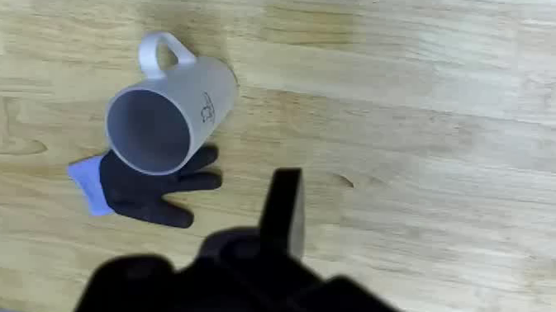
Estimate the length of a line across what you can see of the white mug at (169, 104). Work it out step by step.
Physical span ≈ 12.4 cm
Endpoints: (135, 168), (196, 56)
Span in pixels = √((196 − 135)² + (168 − 56)²) = 128 px
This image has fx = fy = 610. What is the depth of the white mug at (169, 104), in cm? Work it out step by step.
Distance from the camera = focal length × physical span ÷ span in pixels = 610 × 12.4 ÷ 128 = 59.1 cm
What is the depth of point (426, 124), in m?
0.614
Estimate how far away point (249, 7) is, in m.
0.604
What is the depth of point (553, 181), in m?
0.611
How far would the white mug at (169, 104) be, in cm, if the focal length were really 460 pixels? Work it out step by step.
Distance from the camera = focal length × physical span ÷ span in pixels = 460 × 12.4 ÷ 128 = 44.6 cm
